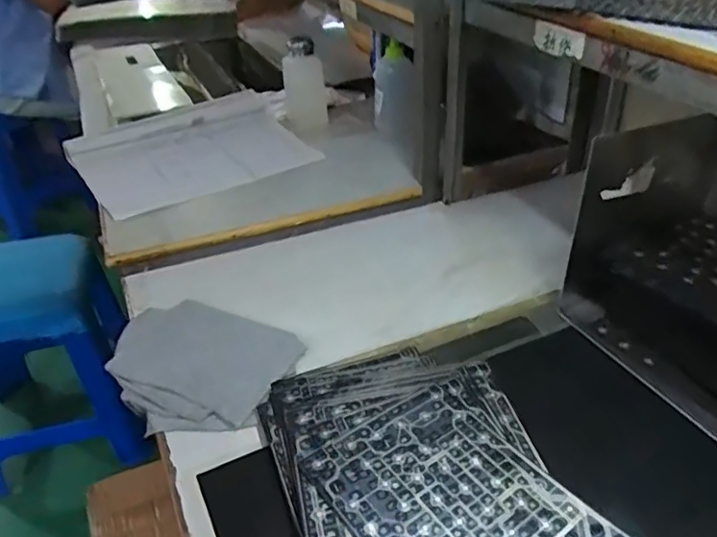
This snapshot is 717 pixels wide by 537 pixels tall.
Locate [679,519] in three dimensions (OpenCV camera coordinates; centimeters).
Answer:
(24.5, 19.2, 44.5)

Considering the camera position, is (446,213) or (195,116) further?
(195,116)

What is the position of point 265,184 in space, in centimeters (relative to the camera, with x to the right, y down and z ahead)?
(-11.9, -10.7, 76.5)

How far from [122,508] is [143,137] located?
0.719m

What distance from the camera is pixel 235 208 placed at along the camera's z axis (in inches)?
28.97

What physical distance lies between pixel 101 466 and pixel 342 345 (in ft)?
3.369

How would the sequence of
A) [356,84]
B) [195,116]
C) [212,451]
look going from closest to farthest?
[212,451] < [195,116] < [356,84]

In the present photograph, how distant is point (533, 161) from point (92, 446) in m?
1.078

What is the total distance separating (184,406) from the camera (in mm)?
453

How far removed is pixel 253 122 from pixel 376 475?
0.684 m

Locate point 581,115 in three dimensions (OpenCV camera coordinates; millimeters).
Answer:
(316, -216, 829)

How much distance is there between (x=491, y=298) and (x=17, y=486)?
1.244 m

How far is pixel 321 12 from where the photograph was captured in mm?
1278

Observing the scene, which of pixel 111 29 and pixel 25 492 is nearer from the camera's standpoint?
pixel 111 29

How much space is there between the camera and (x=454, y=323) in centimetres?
54.7

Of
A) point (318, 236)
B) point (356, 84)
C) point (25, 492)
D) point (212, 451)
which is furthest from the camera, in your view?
point (25, 492)

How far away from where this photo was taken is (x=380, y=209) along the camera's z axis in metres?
0.726

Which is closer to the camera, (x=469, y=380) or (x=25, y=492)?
(x=469, y=380)

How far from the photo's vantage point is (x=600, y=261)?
52.3 centimetres

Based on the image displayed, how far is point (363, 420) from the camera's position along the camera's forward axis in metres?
0.418

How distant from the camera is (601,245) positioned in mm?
521

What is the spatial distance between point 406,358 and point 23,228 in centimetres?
192.1

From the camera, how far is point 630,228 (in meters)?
0.529
